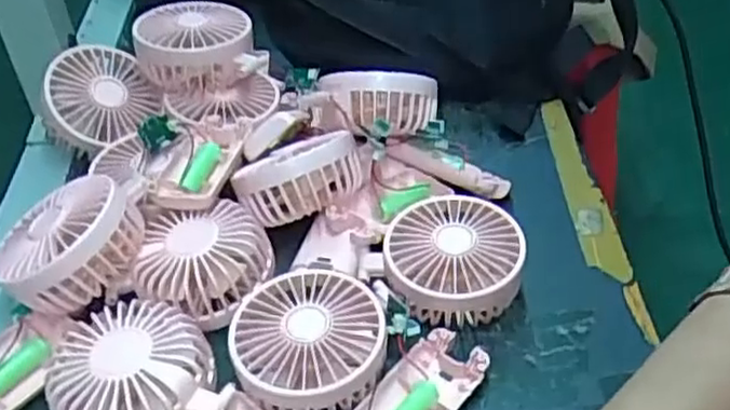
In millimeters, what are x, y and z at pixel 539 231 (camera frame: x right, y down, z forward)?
(122, 18, 527)

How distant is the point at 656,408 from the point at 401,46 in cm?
40.4

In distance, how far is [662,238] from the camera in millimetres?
1527

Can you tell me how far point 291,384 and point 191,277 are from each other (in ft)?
0.306

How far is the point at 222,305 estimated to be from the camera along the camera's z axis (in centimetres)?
47.9

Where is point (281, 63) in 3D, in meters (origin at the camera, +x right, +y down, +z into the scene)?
(-0.073, -0.126, 0.679)

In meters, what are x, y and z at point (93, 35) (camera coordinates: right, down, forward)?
(-0.270, -0.170, 0.777)

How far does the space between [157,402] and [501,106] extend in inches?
14.86

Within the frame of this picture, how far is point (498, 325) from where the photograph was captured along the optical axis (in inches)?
18.65

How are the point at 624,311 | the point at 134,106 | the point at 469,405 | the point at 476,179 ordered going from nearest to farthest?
1. the point at 469,405
2. the point at 624,311
3. the point at 476,179
4. the point at 134,106

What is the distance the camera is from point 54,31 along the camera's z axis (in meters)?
0.607

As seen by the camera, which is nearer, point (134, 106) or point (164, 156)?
point (164, 156)

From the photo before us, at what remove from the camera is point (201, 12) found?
0.613 meters

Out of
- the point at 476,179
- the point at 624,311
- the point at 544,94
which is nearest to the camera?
the point at 624,311

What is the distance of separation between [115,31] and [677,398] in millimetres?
691

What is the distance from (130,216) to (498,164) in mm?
268

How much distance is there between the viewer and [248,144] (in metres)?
0.536

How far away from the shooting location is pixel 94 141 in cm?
57.6

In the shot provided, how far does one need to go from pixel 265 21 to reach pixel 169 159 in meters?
0.186

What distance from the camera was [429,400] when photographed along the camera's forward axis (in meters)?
0.427

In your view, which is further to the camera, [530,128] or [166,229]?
[530,128]

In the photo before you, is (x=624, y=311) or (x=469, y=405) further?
(x=624, y=311)

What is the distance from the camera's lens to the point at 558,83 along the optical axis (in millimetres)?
673
